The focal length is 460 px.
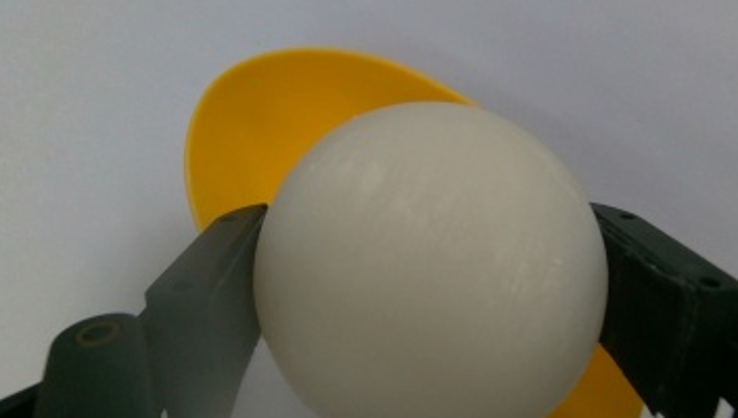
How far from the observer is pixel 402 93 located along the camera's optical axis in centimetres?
12.3

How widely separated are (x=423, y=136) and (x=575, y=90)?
11.8 cm

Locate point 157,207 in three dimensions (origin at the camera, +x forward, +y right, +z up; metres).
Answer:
(0.177, -0.081, 0.000)

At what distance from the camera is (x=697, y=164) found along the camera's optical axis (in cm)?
15.7

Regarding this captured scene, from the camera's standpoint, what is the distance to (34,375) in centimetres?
16.9

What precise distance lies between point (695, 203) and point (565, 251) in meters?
0.115

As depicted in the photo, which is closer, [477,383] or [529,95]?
[477,383]

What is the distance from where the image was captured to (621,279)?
0.079m

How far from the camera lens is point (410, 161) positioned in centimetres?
7.4

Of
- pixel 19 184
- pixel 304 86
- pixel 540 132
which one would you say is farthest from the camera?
pixel 19 184

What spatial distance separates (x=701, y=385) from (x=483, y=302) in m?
0.035

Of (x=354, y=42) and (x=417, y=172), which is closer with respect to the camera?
(x=417, y=172)

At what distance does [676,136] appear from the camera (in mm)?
160

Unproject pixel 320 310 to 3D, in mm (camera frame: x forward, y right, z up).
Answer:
(75, -8, -17)

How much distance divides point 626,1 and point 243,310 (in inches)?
7.16

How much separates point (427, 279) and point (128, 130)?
16.2 centimetres

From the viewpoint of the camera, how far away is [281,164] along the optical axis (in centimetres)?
14.7

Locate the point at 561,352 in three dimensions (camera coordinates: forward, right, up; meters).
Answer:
(0.073, 0.031, -0.023)

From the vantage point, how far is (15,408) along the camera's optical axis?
58 millimetres

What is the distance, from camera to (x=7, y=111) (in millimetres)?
194

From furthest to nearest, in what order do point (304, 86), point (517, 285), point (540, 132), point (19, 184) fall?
point (19, 184) → point (540, 132) → point (304, 86) → point (517, 285)

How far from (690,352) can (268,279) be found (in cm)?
6.8

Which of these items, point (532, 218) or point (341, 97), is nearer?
point (532, 218)
